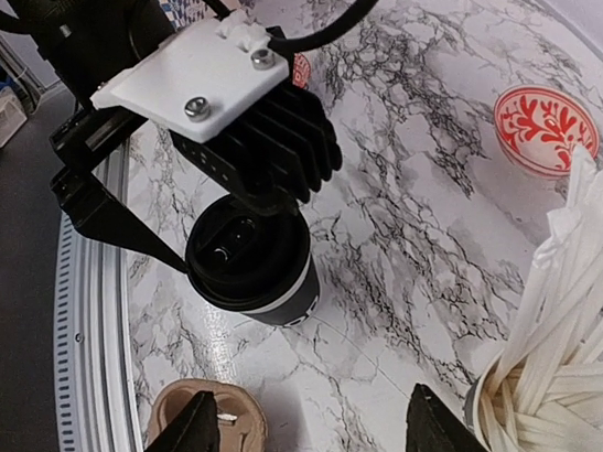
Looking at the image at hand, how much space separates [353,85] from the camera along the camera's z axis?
465mm

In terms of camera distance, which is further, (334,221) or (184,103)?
(334,221)

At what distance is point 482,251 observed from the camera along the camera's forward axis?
32.9cm

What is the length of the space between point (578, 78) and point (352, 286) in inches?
16.44

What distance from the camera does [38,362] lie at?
1.256 ft

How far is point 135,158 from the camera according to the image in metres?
0.500

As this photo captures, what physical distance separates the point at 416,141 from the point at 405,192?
0.224 ft

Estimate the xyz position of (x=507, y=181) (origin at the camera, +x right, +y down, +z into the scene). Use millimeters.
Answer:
(215, -46, 355)

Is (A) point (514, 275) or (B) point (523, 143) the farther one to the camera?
(B) point (523, 143)

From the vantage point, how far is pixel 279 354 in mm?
330

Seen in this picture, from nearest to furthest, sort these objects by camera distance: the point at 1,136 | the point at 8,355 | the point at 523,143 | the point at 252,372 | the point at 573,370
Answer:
the point at 573,370 → the point at 252,372 → the point at 523,143 → the point at 8,355 → the point at 1,136

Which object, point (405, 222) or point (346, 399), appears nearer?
point (346, 399)

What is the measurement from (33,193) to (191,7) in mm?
406

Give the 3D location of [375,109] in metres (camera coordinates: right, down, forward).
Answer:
(0.089, -0.140, 0.438)

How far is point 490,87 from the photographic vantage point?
417mm

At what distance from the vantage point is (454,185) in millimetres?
367

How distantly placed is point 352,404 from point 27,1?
34.1 cm

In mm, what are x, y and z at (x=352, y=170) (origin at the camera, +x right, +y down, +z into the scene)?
(54, -60, 403)

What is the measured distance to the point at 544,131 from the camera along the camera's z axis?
350mm

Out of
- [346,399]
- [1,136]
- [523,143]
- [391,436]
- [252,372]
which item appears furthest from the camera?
[1,136]

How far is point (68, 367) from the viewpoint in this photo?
1.215ft

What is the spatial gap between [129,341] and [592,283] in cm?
40.5

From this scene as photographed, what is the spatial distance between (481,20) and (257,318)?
533mm
